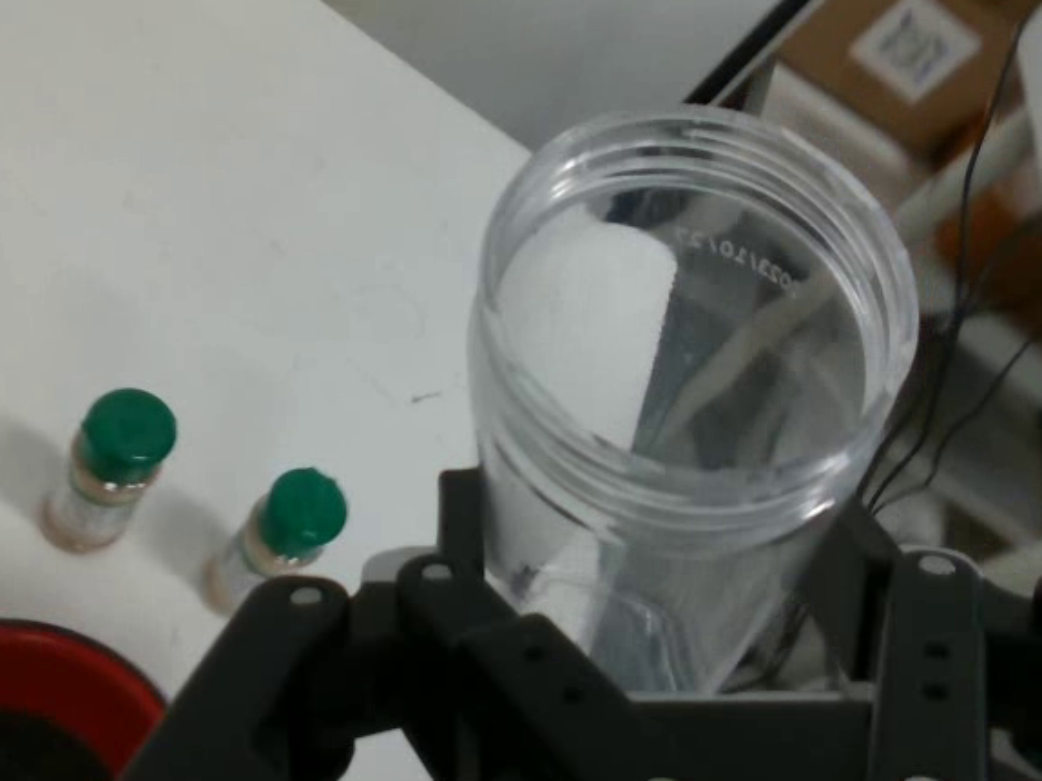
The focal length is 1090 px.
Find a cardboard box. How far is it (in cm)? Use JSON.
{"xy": [903, 46], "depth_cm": 120.6}
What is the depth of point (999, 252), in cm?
116.6
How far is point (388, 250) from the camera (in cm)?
71.0
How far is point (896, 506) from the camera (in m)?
1.595
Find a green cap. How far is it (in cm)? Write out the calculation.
Location: (303, 517)
Edges: (269, 544), (334, 480)
Span in the image = √((334 - 269)² + (544 - 480)²) = 91 px
Real span ≈ 3.9 cm
Depth = focal length × real span / span in the image = 1090 × 3.9 / 91 = 46.7 cm
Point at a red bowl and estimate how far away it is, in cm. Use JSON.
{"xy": [29, 667], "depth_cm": 44.3}
